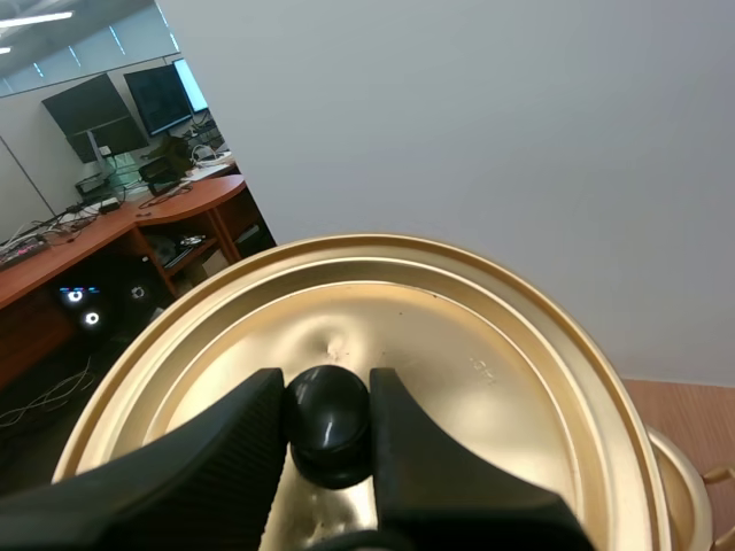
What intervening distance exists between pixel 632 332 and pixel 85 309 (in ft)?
7.177

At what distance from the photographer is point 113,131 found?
2.211 metres

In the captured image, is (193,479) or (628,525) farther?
(628,525)

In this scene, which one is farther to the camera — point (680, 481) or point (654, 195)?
point (654, 195)

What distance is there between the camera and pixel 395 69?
0.396m

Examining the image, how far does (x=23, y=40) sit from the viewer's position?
2.906 metres

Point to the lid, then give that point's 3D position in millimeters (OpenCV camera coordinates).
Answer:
(482, 346), at (37, 25, 153)

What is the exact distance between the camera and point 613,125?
1.183ft

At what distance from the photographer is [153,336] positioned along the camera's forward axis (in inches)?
6.39

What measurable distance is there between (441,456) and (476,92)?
0.373 m

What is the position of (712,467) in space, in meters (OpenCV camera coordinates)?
(0.303, 0.174, 0.398)

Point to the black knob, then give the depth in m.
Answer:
[327,428], 0.105 m

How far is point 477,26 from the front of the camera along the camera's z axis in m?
0.352

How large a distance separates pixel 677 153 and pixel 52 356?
249.0cm

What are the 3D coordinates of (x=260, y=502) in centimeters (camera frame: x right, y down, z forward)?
(-2.5, 5.0, 9.7)

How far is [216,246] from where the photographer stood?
2371 mm

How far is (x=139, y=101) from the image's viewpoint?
2.420 meters

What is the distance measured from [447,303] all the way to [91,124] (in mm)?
2620
